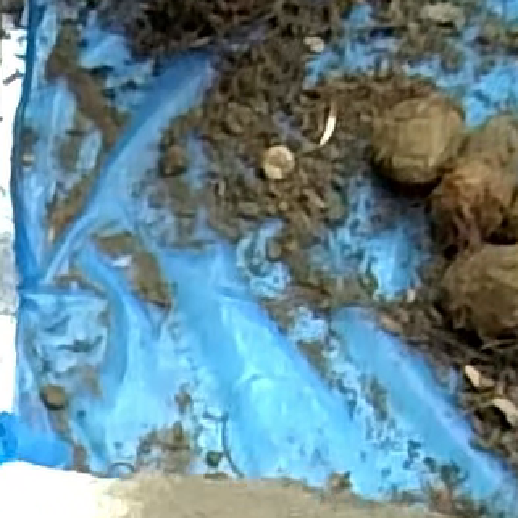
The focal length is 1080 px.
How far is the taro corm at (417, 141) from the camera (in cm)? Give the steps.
Opposite edges: (418, 94), (418, 190)
Real size ≈ 5.0 cm
Apparent size = 190 - 94 = 96 px
Depth = focal length · real size / apparent size = 1080 · 5.0 / 96 = 56.2 cm
